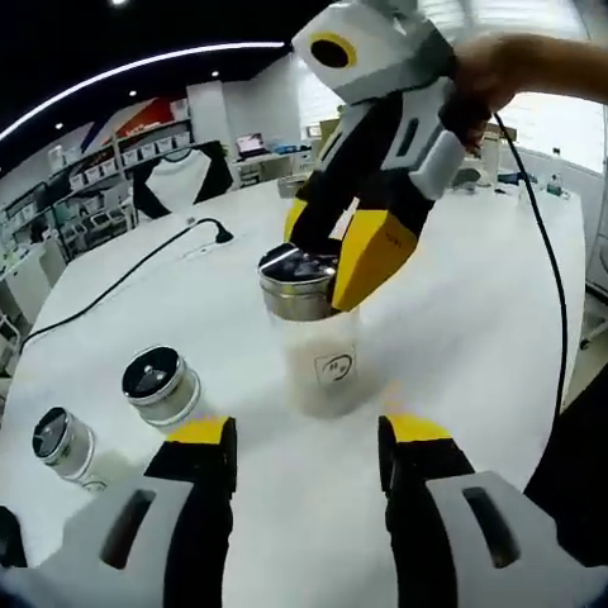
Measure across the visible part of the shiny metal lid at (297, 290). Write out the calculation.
Actual size ≈ 3.9 cm
Edge pixels: (297, 247), (298, 320)
Size in pixels = √((298 − 297)² + (320 − 247)²) = 73 px
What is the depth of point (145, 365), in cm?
13.1
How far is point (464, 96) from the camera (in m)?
0.09
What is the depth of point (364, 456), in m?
0.16
